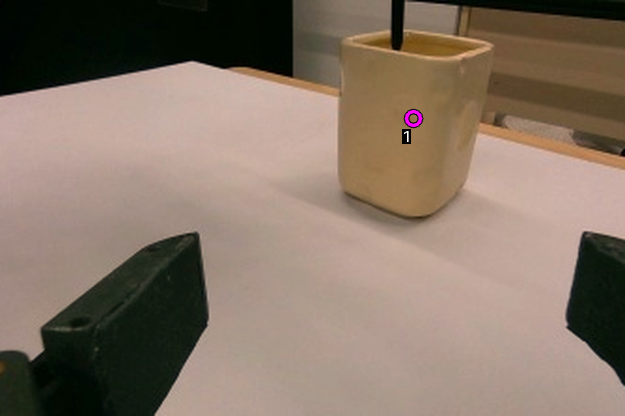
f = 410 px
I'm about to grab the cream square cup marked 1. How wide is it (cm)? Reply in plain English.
The real width of the cream square cup marked 1 is roughly 9.3 centimetres.
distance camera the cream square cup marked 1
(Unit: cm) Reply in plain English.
Measured from the camera, the cream square cup marked 1 is 23.8 centimetres away.
